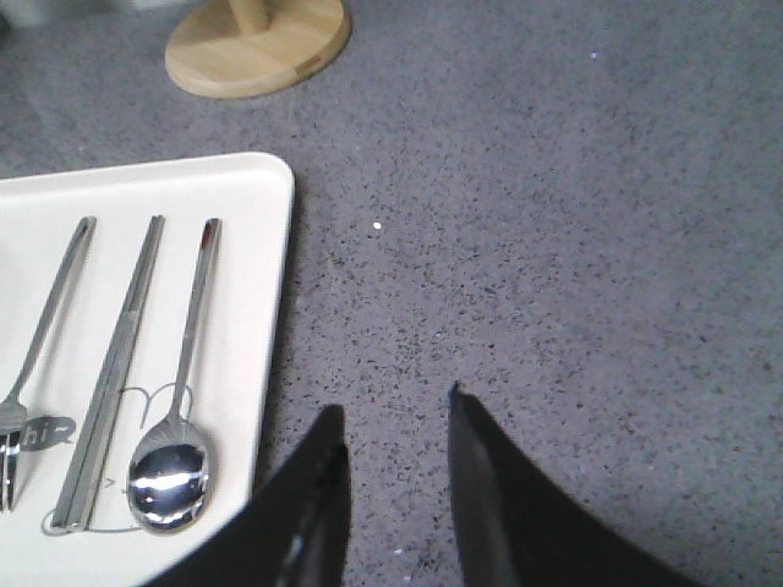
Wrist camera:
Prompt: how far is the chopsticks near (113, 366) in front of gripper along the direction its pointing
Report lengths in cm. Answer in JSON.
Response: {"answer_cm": 17.6}

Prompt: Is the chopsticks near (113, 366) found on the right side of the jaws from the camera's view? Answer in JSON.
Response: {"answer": false}

